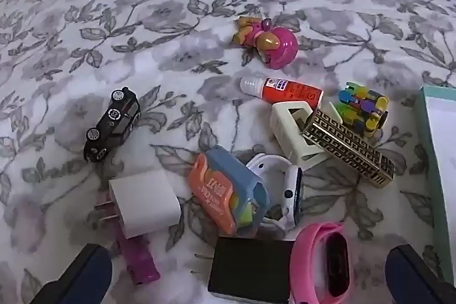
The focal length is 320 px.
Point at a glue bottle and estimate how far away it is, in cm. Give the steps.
Position in the image: (281, 90)
Endpoints: (239, 85), (321, 97)
Apparent size = √((321 - 239)² + (97 - 85)²) = 83 px
Physical size ≈ 7.6 cm
Distance = focal length × physical size / apparent size = 320 × 7.6 / 83 = 29.3 cm
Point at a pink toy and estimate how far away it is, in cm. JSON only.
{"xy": [272, 42], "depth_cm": 29.4}
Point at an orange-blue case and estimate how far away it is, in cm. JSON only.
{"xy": [226, 189], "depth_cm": 20.5}
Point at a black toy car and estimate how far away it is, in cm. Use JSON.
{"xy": [111, 123], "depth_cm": 25.6}
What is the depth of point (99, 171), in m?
0.262
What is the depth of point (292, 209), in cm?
20.8
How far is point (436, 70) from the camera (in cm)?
31.0
